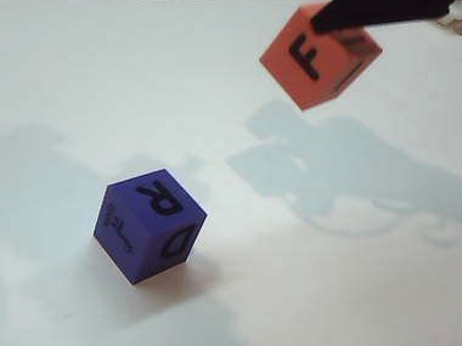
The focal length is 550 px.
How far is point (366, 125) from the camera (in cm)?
65.3
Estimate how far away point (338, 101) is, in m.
0.677
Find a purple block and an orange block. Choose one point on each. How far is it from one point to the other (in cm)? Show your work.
Purple block: at (150, 223), depth ≈ 35.4 cm
Orange block: at (320, 54), depth ≈ 36.0 cm
Gap across the image ≈ 15.6 cm
Depth gap = 36.0 − 35.4 = 0.6 cm
Straight-line distance = √(gap across the image² + depth gap²) = √(15.6² + 0.6²) = 15.6 cm
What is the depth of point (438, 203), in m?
0.583
